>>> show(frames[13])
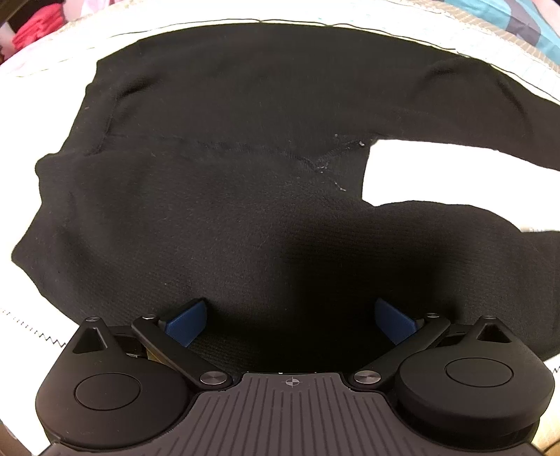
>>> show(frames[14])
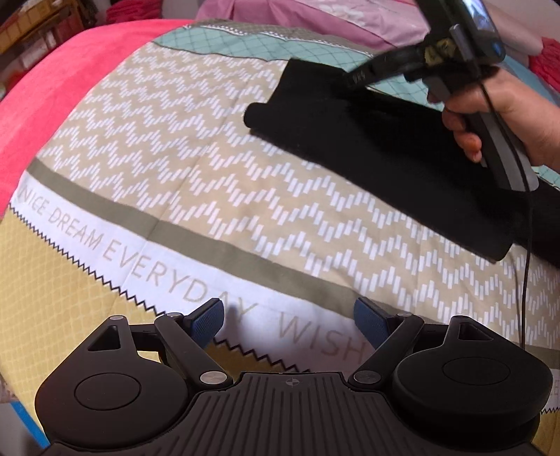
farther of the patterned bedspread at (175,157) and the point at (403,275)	the patterned bedspread at (175,157)
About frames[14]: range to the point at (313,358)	6.4 inches
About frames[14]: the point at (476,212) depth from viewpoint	8.9 inches
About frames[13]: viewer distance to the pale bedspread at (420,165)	6.8 inches
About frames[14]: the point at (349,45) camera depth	13.5 inches
